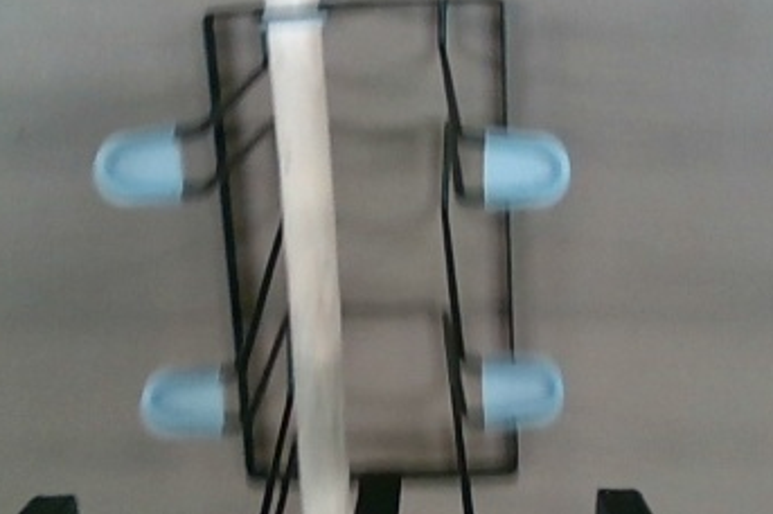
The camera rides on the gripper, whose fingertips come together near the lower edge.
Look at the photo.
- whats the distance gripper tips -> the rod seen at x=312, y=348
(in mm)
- 63 millimeters
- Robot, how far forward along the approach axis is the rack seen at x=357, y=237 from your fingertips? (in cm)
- 24.0 centimeters
